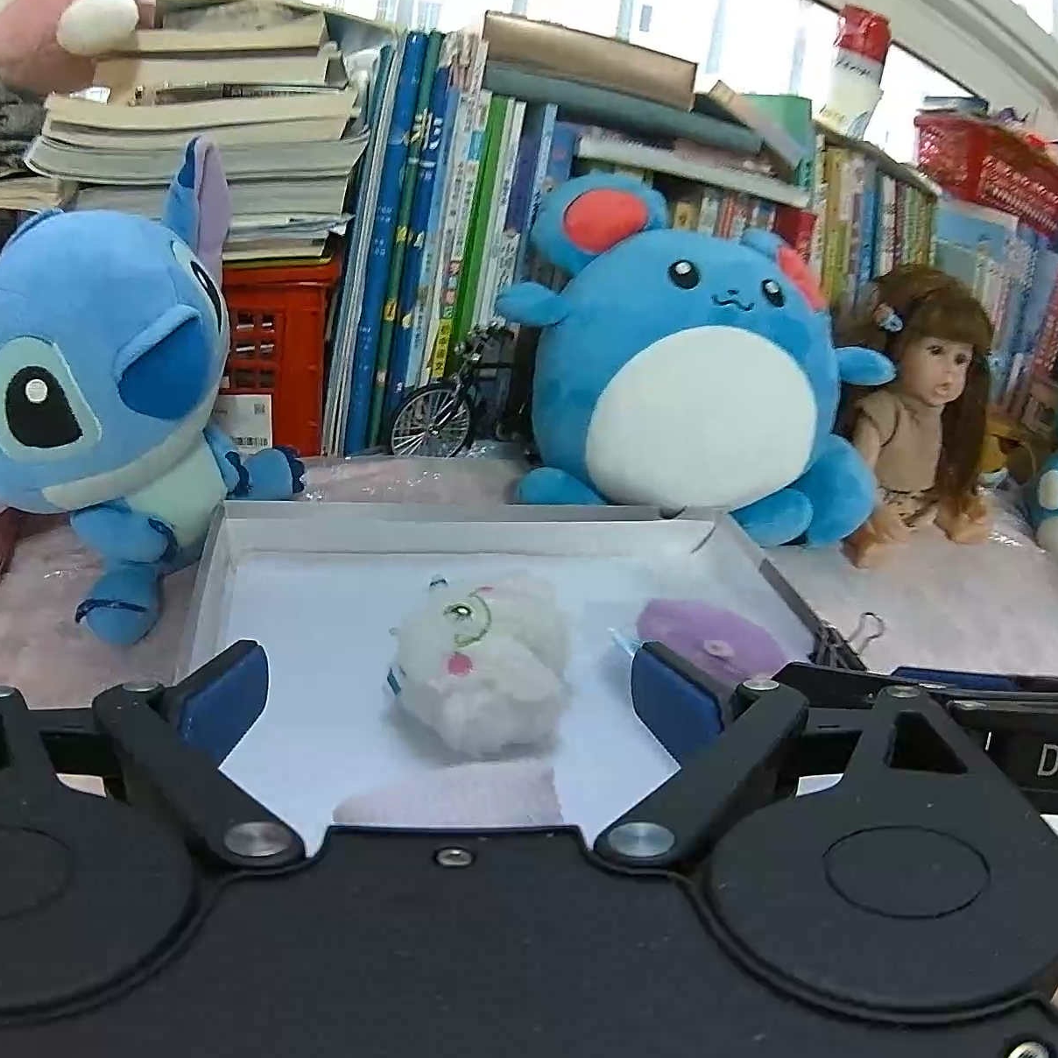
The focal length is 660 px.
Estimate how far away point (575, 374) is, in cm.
36.7
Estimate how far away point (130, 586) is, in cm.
26.6
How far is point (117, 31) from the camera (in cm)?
27.4
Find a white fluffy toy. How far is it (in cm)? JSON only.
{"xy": [483, 657], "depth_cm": 24.9}
